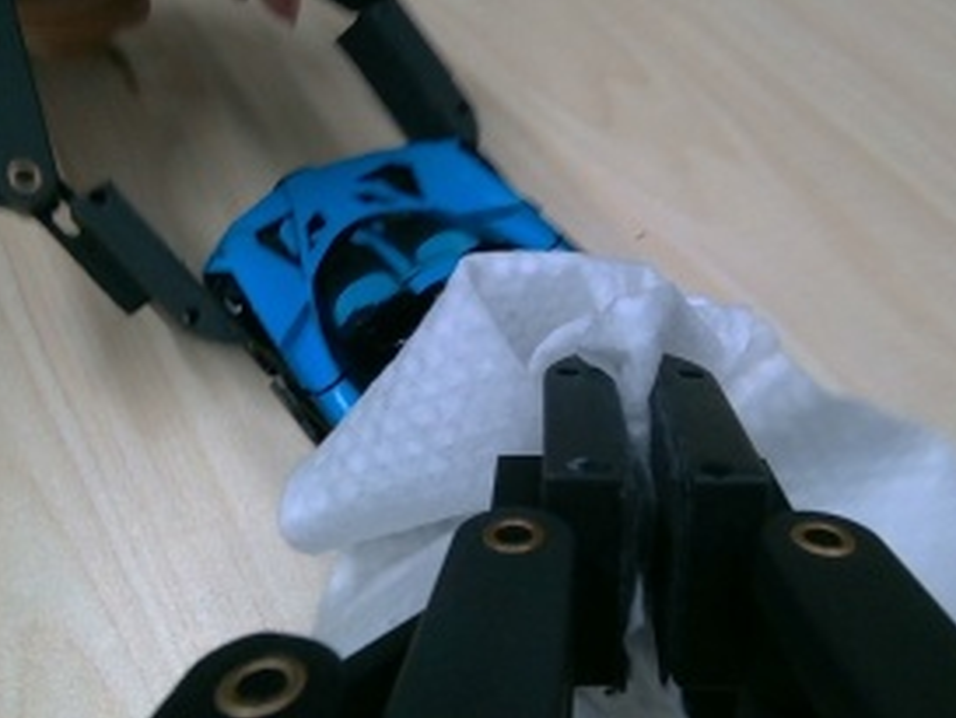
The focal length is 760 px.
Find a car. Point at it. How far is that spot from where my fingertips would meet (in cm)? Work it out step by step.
Where the fingertips would meet: pixel (605, 401), depth: about 11.2 cm
Car: pixel (330, 264), depth: about 15.6 cm
Ahead = object depth - fingertip depth = 15.6 - 11.2 = 4.4 cm
Right of the fingertips: about -5.3 cm
Down from the fingertips: about -2.5 cm
Distance = sqrt(ahead^2 + right^2 + down^2) = sqrt(4.4^2 + (-5.3)^2 + (-2.5)^2) = 7.3 cm
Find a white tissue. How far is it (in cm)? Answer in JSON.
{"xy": [393, 481], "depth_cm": 9.3}
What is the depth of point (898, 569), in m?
0.063
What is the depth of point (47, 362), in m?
0.168
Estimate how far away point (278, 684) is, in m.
0.056
